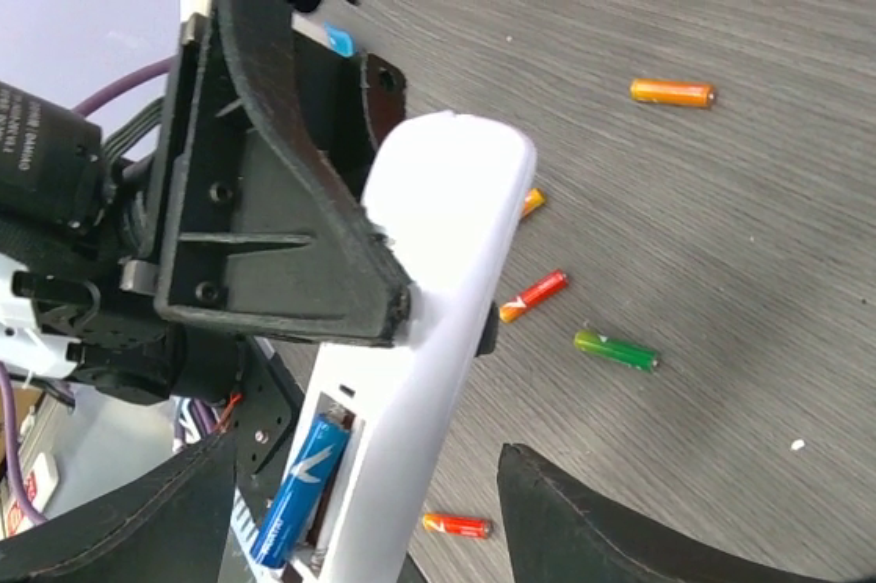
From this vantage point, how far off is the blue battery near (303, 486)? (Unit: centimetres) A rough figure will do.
16 centimetres

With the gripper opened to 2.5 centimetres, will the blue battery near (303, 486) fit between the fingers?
yes

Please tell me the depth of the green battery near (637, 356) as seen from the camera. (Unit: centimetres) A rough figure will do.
30 centimetres

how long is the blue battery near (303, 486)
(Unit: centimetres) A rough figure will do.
4 centimetres

